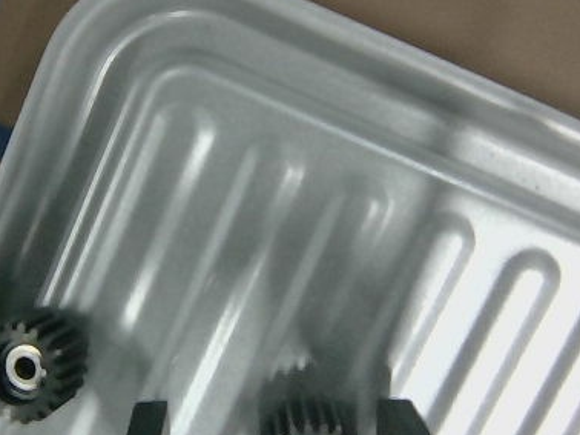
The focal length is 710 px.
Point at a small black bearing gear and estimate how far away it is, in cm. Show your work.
Position in the image: (29, 360)
Endpoints: (14, 320), (50, 413)
Apparent size = sqrt((50 - 14)^2 + (413 - 320)^2) = 100 px
Real size: about 2.0 cm
Distance from the camera = focal length * real size / apparent size = 710 * 2.0 / 100 = 14.2 cm
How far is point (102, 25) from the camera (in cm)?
13.9
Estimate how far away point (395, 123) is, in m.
0.148
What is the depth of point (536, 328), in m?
0.155
